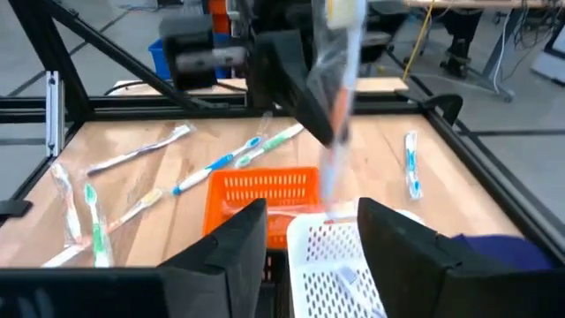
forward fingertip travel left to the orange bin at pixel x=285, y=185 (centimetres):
27.9
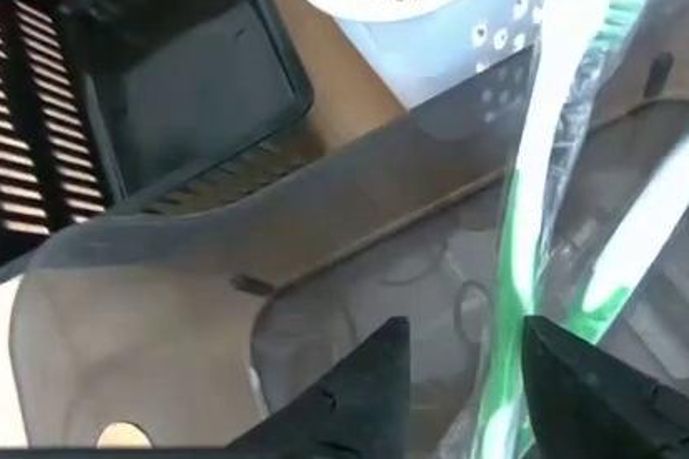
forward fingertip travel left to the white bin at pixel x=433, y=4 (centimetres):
1.4
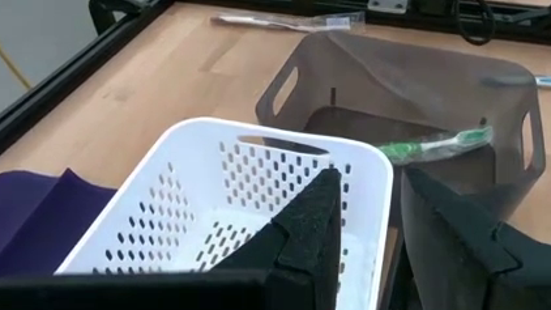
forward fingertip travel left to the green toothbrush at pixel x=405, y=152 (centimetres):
23.0
